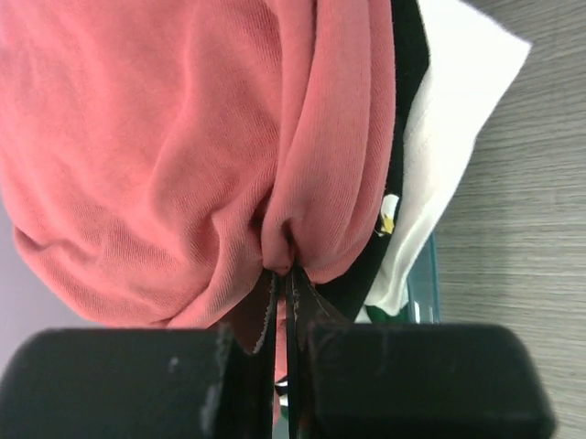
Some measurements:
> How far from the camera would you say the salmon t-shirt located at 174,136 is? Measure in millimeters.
135 millimeters
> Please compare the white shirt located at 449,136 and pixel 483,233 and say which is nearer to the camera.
the white shirt located at 449,136
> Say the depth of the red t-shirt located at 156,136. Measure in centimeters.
14.5 centimeters
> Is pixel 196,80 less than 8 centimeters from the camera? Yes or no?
no
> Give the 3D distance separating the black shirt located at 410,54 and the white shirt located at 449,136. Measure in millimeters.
31 millimeters
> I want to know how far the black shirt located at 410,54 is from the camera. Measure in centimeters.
11.9 centimeters
